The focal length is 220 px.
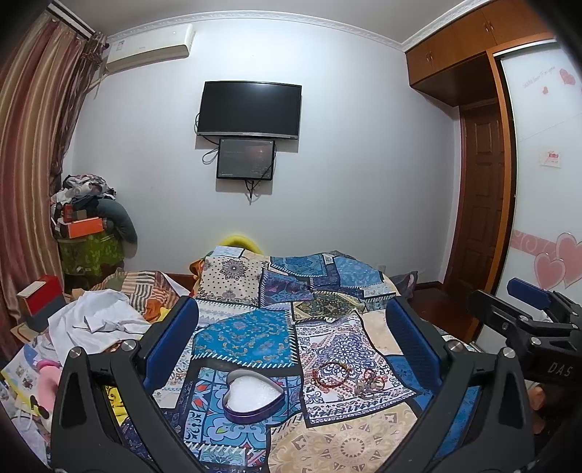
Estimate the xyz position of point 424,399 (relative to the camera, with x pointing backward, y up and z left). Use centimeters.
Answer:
(-21.5, -24.1, -19.3)

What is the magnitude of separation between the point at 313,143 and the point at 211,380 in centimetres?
160.4

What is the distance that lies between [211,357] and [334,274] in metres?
0.677

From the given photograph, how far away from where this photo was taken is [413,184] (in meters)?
1.781

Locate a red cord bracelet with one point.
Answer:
(332,374)

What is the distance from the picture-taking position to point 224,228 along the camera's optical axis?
5.298 feet

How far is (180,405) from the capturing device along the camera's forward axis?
25.4 cm

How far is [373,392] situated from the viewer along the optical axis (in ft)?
0.902

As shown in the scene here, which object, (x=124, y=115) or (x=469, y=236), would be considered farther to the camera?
(x=469, y=236)

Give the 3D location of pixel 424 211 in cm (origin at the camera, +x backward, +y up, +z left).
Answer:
(-186.1, 21.7, -126.4)

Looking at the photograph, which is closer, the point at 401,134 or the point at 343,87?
the point at 343,87

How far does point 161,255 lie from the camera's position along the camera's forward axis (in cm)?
156.8

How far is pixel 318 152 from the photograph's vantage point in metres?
1.598

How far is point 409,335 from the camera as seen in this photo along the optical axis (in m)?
0.083

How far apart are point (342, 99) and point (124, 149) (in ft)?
5.958

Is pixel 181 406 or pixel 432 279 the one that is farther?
pixel 432 279

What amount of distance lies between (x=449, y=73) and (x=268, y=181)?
177.9cm

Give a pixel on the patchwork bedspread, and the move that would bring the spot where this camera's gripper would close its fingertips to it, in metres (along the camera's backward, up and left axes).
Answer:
(254,276), offset (-0.680, -0.121, 0.138)

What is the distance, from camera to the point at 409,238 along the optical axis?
1895 mm
